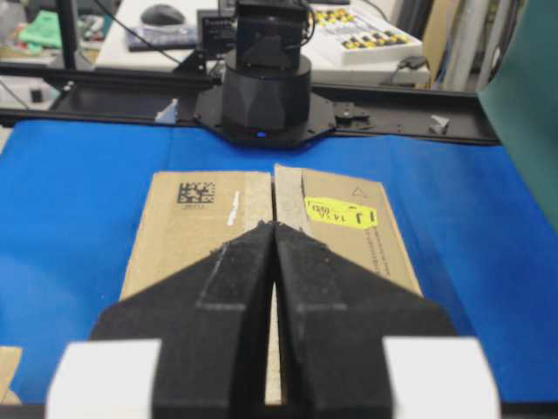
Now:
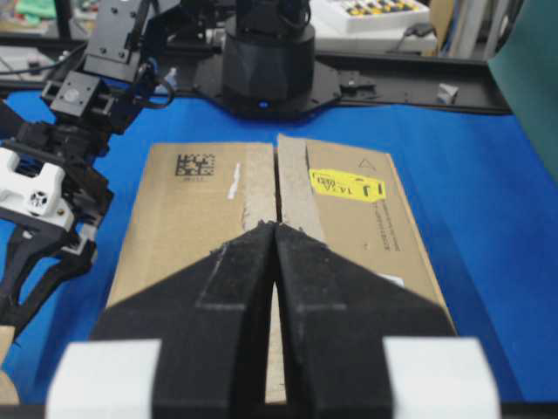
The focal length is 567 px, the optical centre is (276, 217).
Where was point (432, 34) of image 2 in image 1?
[424, 66]
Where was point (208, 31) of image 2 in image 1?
[208, 63]
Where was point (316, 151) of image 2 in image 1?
[312, 180]
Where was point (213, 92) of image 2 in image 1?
[212, 122]
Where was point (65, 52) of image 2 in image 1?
[71, 83]
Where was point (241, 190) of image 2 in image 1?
[239, 217]
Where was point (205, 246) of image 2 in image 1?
hidden
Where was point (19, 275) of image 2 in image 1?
moved
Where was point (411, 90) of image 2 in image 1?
[403, 121]
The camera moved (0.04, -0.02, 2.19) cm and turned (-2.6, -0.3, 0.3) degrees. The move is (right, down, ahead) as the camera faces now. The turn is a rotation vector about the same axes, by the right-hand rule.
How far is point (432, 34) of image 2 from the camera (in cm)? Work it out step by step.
Match in image 1: (424, 66)
Lens distortion: small
Without the rotation = (424, 66) rotated by (2.6, 0.3, -0.3) degrees = (428, 37)
Disparity in x = 428 - 432 = -4 px, too small to triangulate
Estimated depth ≈ 118.7 cm
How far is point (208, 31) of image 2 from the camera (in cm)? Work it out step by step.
Match in image 1: (208, 63)
Lens distortion: small
Without the rotation = (208, 63) rotated by (2.6, 0.3, -0.3) degrees = (209, 35)
Disparity in y = 35 - 31 = 4 px, too small to triangulate
Estimated depth ≈ 92.9 cm
